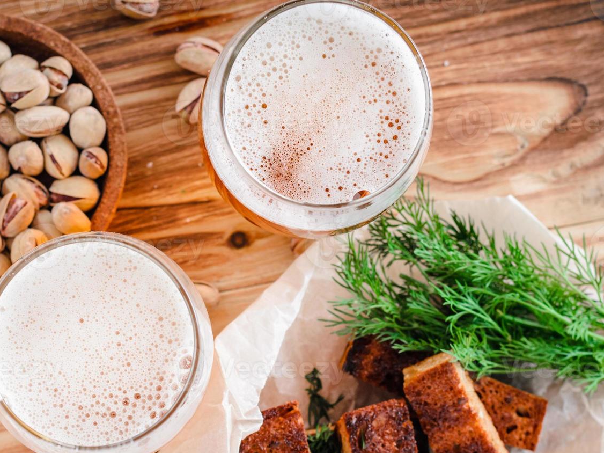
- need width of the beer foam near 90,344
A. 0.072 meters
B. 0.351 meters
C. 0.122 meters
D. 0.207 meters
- A
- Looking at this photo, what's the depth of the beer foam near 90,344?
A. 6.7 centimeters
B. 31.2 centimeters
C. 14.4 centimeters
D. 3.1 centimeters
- B
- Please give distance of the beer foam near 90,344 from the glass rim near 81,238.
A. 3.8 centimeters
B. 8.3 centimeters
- A
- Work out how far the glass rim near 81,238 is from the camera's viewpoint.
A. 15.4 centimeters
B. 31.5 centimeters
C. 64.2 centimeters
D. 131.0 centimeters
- B
